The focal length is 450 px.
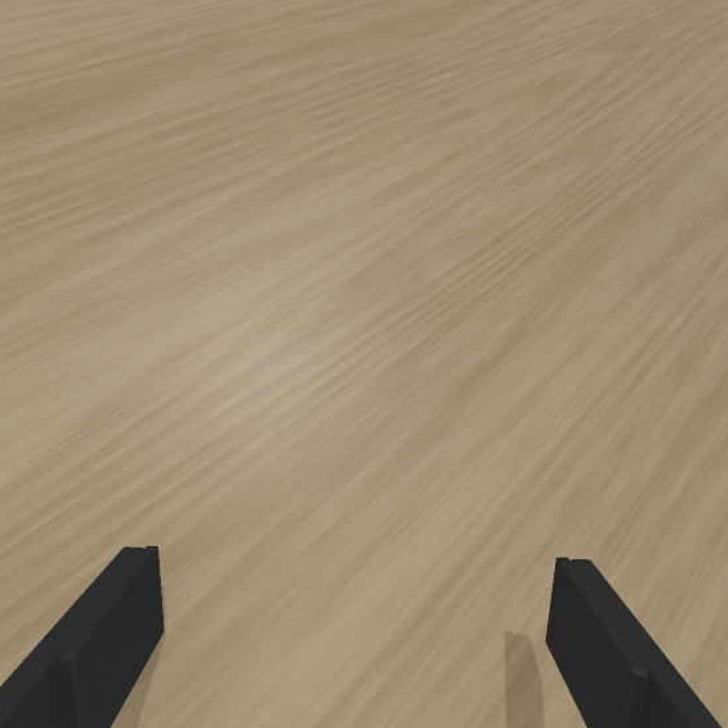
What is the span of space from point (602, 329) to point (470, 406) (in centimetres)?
5.1

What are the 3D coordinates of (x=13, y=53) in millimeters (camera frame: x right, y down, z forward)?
(-101, -89, 129)

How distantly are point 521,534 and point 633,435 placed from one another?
43 millimetres

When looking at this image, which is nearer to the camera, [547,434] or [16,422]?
[16,422]

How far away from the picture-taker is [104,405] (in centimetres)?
9.1

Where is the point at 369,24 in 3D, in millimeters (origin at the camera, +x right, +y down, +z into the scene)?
(2, -133, 176)

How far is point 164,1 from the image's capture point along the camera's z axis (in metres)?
0.155

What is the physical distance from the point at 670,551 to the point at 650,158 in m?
0.148

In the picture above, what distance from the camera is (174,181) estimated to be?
0.120 meters

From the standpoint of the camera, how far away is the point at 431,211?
0.135 m

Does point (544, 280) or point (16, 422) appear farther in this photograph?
point (544, 280)

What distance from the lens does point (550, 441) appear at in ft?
0.355

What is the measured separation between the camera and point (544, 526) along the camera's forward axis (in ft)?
0.322

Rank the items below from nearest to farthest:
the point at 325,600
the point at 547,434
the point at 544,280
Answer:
the point at 325,600, the point at 547,434, the point at 544,280

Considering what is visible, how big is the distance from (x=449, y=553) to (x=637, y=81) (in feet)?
0.735

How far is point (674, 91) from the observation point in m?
0.203

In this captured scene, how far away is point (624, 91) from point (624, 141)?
0.037 meters

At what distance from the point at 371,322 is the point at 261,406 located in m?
0.035

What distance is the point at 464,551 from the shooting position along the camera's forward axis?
0.303ft

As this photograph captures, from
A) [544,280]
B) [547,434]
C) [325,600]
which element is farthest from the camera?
[544,280]

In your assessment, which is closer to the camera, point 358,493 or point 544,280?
point 358,493

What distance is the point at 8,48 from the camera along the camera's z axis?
0.426 feet

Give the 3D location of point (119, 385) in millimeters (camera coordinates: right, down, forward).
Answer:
(-51, 5, 93)
